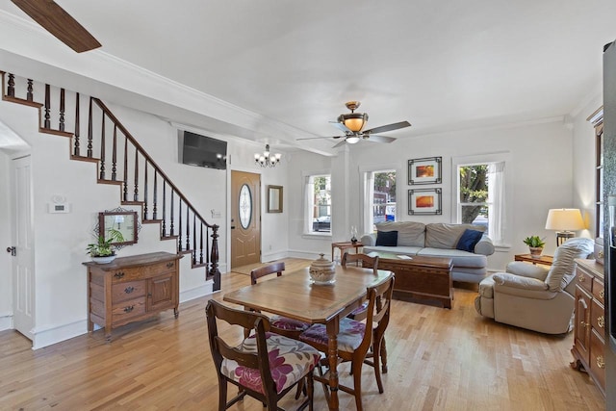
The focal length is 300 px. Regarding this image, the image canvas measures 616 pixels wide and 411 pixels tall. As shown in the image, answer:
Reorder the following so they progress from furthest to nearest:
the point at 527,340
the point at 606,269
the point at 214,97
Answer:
the point at 214,97
the point at 527,340
the point at 606,269

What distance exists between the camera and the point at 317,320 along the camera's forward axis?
159 cm

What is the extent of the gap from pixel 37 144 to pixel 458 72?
431 centimetres

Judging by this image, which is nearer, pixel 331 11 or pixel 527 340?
pixel 331 11

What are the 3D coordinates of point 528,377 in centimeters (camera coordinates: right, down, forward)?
(174, 136, 235)

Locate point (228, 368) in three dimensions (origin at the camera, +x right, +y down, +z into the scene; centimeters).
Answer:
(-44, 90, 166)

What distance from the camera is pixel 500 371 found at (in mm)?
2447

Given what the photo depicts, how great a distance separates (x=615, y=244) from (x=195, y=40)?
294 centimetres

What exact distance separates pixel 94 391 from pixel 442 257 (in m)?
4.44

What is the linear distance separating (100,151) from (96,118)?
408mm

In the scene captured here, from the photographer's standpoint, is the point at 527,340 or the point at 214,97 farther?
the point at 214,97

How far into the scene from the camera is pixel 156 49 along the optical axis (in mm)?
2629

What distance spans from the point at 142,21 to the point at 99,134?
7.18ft

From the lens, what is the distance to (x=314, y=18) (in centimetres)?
221

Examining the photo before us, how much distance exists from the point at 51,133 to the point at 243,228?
153 inches

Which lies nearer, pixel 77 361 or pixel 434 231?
pixel 77 361

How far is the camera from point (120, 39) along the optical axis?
2473mm

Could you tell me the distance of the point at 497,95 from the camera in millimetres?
3799

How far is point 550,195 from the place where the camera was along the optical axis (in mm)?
4848

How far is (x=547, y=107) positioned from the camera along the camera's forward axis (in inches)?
168

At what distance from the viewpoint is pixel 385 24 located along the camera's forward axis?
2287 millimetres

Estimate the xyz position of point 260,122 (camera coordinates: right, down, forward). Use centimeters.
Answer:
(-73, -127, 459)

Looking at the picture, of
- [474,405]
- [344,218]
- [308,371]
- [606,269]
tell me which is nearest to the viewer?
[606,269]
